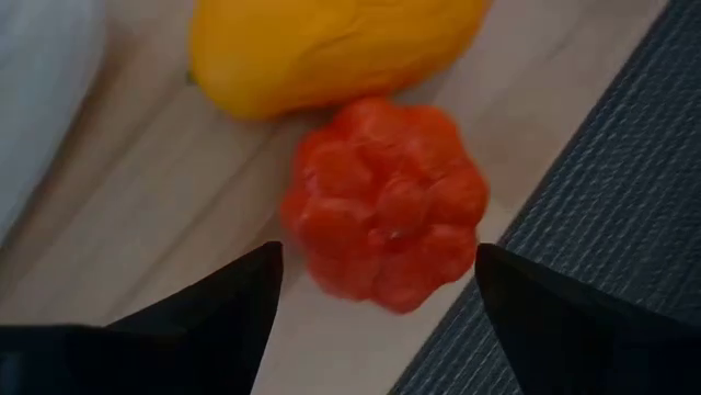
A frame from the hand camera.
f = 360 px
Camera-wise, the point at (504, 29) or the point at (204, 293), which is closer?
The point at (204, 293)
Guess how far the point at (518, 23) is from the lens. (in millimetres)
Approximately 171mm
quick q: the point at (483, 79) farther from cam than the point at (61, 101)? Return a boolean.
True
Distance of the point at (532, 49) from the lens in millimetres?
Approximately 173mm
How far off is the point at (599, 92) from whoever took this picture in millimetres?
Approximately 183mm
